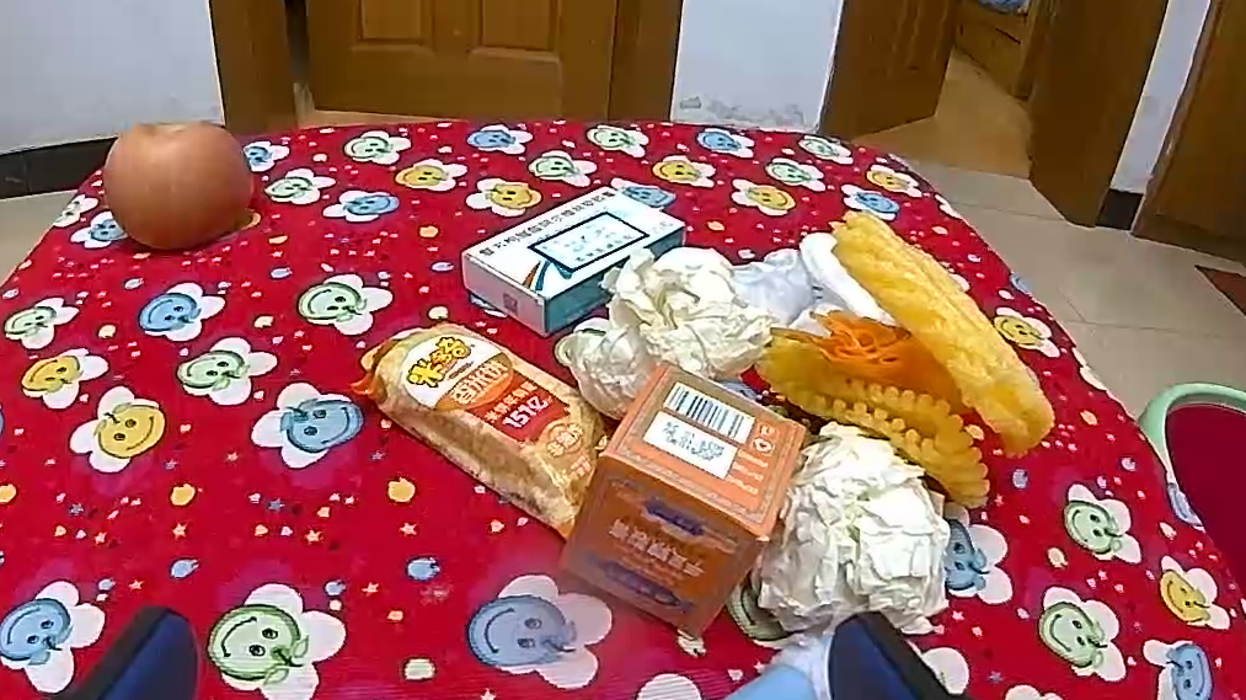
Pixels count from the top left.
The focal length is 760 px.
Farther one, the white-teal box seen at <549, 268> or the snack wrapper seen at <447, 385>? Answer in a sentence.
Between the snack wrapper seen at <447, 385> and the white-teal box seen at <549, 268>, the one that lies farther from the camera is the white-teal box.

